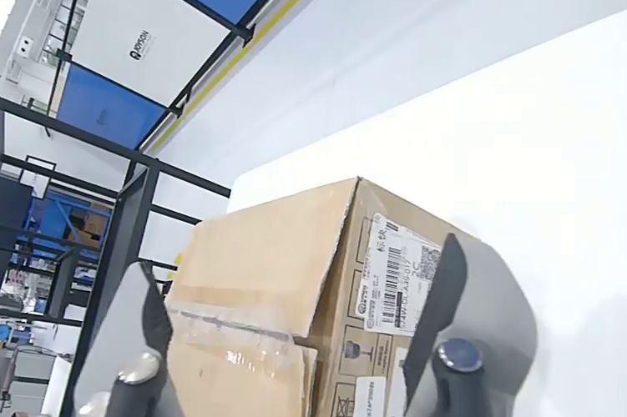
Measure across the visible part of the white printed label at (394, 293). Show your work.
Actual span ≈ 8.1 cm
Edge pixels: (386, 334), (407, 227)
Span in pixels = √((407 - 386)² + (334 - 227)²) = 109 px
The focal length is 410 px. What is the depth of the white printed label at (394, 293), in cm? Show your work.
Distance = focal length × actual span / span in pixels = 410 × 8.1 / 109 = 30.5 cm
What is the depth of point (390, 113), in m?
0.526
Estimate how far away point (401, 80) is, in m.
1.457
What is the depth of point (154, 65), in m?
2.887
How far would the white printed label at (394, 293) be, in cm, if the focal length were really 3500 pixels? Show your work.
Distance = focal length × actual span / span in pixels = 3500 × 8.1 / 109 = 260.1 cm
